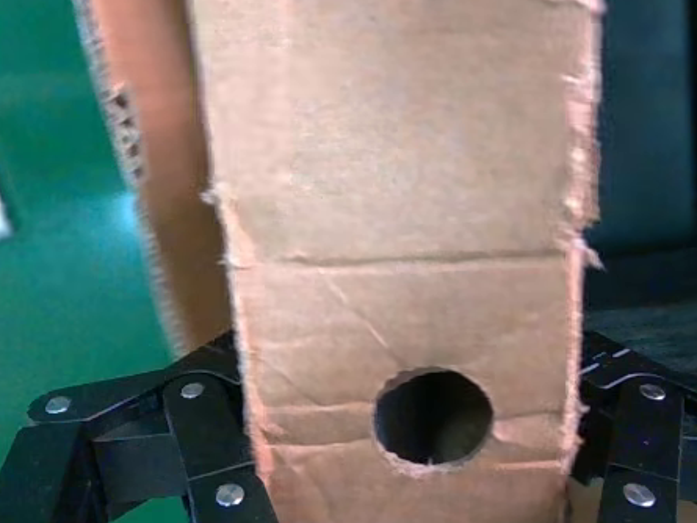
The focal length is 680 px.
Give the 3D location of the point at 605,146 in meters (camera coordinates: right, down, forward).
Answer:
(0.157, -0.070, 0.416)

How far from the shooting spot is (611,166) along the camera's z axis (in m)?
0.420

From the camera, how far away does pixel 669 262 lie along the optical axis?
0.392 metres

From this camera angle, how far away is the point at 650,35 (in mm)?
389

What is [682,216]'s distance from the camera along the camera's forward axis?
42.1 centimetres

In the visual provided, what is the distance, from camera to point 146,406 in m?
0.121

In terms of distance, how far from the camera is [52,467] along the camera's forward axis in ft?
0.334

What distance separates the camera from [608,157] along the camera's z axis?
41.8 cm

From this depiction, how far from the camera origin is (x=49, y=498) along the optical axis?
0.312 ft
